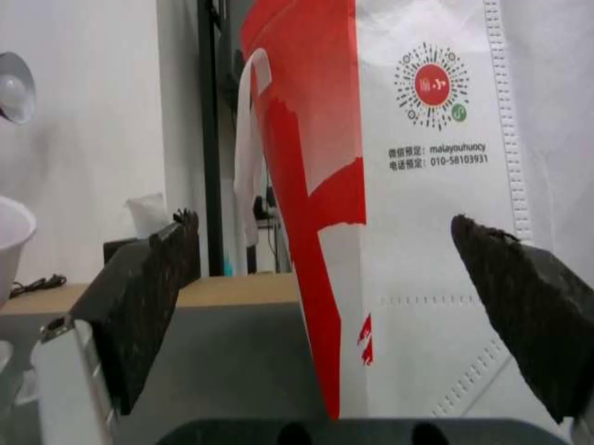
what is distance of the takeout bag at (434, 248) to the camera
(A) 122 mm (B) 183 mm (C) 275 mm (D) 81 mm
(B) 183 mm
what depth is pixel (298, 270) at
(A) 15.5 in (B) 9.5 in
(B) 9.5 in
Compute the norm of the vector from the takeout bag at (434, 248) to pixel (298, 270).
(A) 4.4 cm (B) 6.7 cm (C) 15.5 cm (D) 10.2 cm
(D) 10.2 cm
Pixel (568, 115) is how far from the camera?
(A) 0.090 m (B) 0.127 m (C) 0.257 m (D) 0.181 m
(D) 0.181 m
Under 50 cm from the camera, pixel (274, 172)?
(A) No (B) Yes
(B) Yes
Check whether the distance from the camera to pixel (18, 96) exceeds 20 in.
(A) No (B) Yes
(B) Yes
